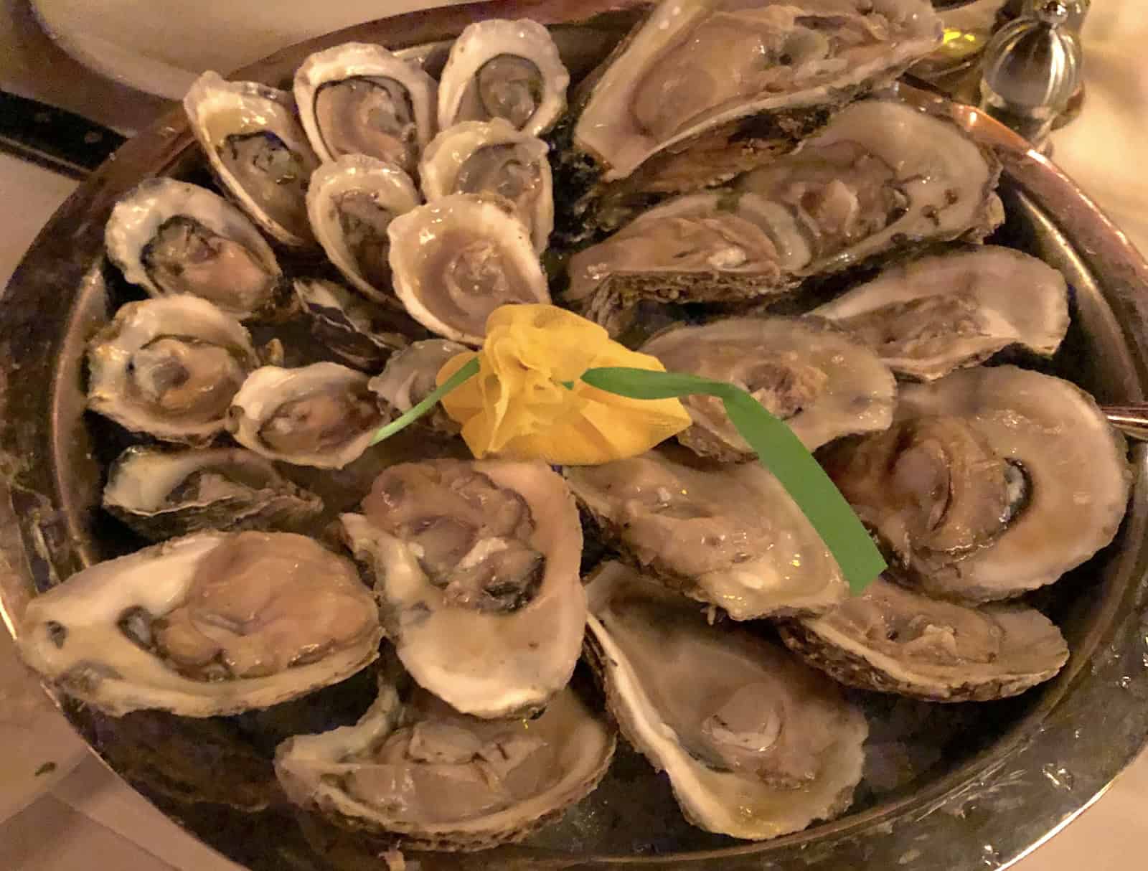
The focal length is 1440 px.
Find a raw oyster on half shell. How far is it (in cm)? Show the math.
Position in the image: (204, 625)
Opposite edges: (17, 643), (376, 608)
Span in the image = √((376 - 17)² + (643 - 608)²) = 361 px
True span ≈ 9.7 cm
Depth = focal length · true span / span in the image = 1440 · 9.7 / 361 = 38.7 cm
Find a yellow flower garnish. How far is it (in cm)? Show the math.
Position in the image: (554, 392)
Opposite edges: (445, 366), (688, 426)
Span in the image = √((688 - 445)² + (426 - 366)²) = 250 px
True span ≈ 7.2 cm
Depth = focal length · true span / span in the image = 1440 · 7.2 / 250 = 41.5 cm
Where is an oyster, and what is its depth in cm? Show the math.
Position in the image: (799, 217)
Opposite edges: (565, 296), (989, 155)
Span in the image = √((989 - 565)² + (296 - 155)²) = 447 px
True span ≈ 15.2 cm
Depth = focal length · true span / span in the image = 1440 · 15.2 / 447 = 49.0 cm
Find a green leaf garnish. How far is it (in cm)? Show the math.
Position in the image: (770, 455)
Opposite edges: (610, 366), (885, 564)
Span in the image = √((885 - 610)² + (564 - 366)²) = 339 px
True span ≈ 8.5 cm
Depth = focal length · true span / span in the image = 1440 · 8.5 / 339 = 36.1 cm
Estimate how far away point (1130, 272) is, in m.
0.48
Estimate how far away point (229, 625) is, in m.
0.39
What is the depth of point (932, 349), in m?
0.46
